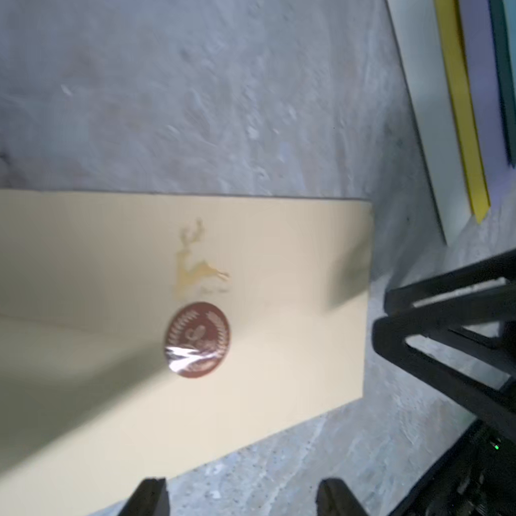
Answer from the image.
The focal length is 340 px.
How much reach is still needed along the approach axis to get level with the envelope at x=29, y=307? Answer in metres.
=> ~0.032 meters
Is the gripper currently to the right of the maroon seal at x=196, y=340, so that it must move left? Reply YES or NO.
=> YES
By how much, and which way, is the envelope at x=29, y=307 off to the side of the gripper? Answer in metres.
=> Left 0.068 meters
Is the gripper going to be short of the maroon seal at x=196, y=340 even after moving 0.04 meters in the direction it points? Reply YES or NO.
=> YES
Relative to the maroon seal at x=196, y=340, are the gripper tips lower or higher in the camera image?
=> Lower
